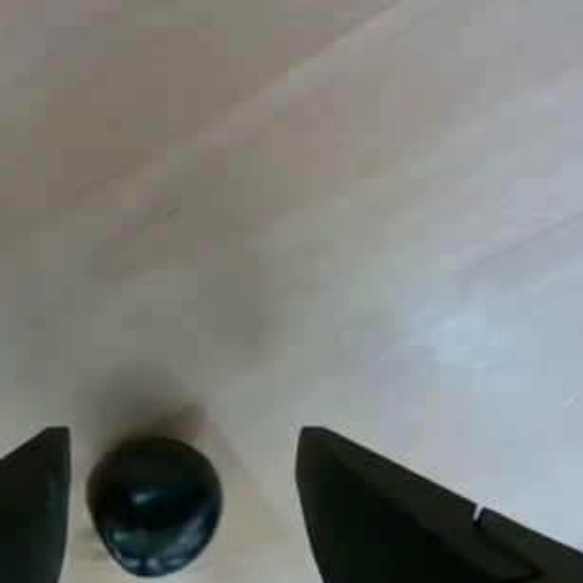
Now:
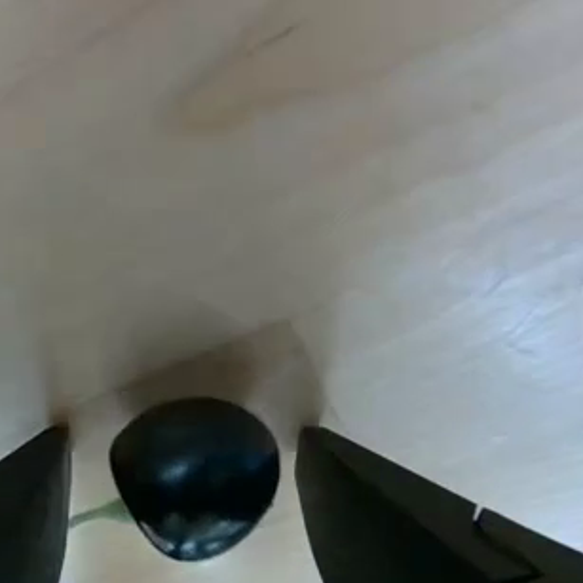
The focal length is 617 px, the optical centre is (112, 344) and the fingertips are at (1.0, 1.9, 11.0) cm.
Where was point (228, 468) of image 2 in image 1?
[182, 496]
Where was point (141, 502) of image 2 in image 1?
[112, 524]
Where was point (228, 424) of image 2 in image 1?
[182, 458]
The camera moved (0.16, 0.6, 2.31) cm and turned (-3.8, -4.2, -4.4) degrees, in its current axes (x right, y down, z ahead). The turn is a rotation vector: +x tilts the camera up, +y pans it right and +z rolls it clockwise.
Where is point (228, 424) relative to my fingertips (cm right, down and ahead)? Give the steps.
In image 1: (182, 458)
Lens distortion: too large to triangulate
Estimated depth ≈ 10.0 cm
Right of the camera = (x − centre x) × depth ÷ focal length = (228 − 112) × 10.0 ÷ 617 = 1.9 cm
Down from the camera = (y − centre y) × depth ÷ focal length = (424 − 344) × 10.0 ÷ 617 = 1.3 cm
From the fingertips = (right, down, depth) − fingertips = (1.9, 1.3, 10.0) − (1.0, 1.9, 11.0) = (0.9, -0.6, -1.0) cm
Between the fingers? yes
